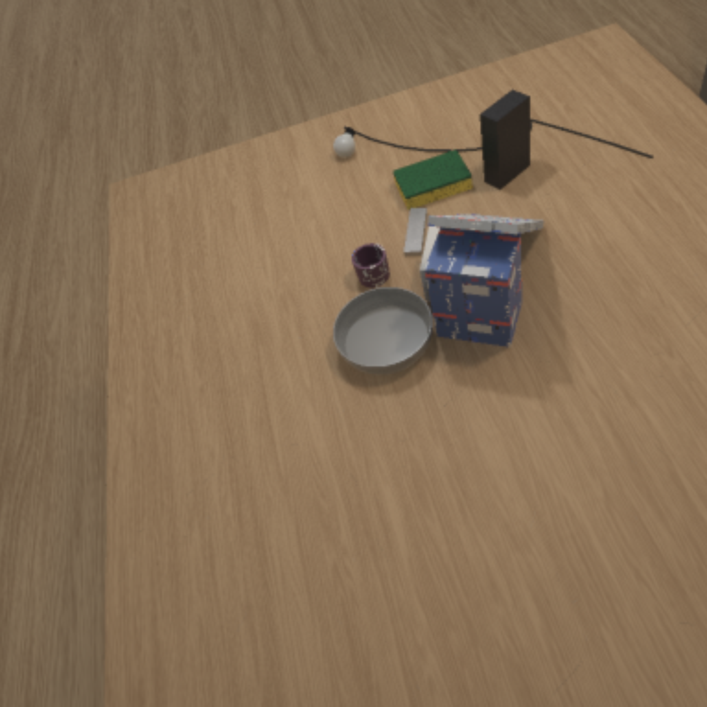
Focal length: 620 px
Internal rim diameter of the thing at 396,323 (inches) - 4.6 in
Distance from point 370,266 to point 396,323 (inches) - 4.2 in
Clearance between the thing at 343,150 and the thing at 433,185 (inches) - 4.0 in
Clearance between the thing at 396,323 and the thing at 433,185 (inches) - 6.7 in
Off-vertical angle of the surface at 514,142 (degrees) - 0 degrees
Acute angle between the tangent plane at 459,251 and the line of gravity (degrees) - 90 degrees
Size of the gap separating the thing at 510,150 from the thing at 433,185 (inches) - 0.7 in
